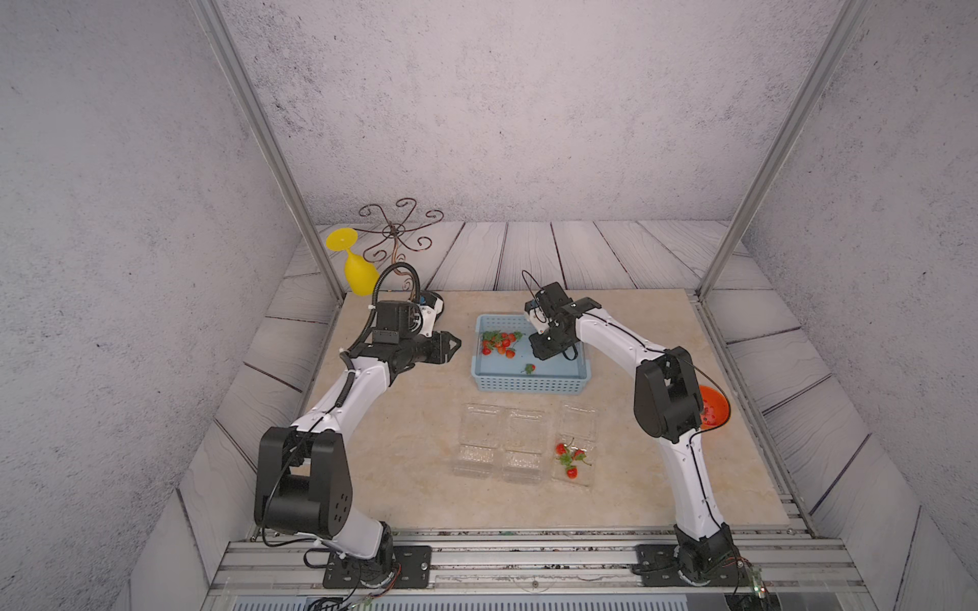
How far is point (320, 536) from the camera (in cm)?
45.4
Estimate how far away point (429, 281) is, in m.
1.237
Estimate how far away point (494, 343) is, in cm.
108.4
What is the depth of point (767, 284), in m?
0.981
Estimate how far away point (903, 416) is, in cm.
65.2
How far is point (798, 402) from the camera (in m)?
0.890
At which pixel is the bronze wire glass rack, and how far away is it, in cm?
(396, 231), 93.9 cm
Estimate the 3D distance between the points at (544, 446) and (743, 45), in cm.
93.7
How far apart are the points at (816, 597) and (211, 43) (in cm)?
154.8
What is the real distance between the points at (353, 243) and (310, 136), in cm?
26.8
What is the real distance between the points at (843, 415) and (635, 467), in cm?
41.9
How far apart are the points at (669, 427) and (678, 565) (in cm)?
34.4
